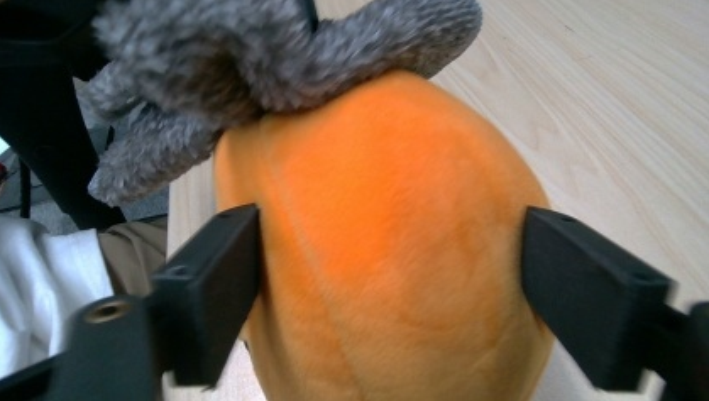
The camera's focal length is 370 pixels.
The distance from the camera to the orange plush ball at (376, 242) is 8.6 cm.
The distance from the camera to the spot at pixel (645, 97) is 26.2 cm.
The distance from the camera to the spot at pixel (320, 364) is 7.9 cm.
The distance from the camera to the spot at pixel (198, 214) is 22.1 cm.
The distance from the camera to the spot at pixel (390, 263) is 8.5 cm.
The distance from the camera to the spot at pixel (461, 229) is 8.6 cm.
